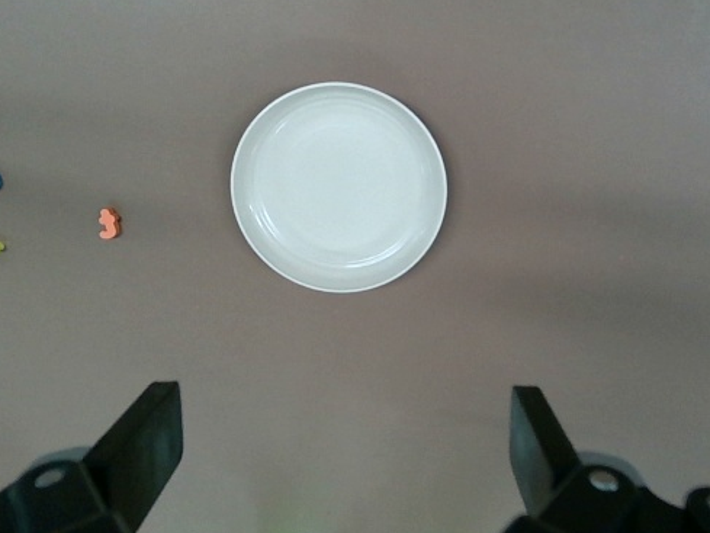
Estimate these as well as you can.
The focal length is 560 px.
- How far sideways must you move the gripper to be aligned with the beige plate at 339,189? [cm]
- 3 centimetres to the left, roughly.
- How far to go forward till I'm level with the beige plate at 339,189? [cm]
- 38 centimetres from the fingertips.
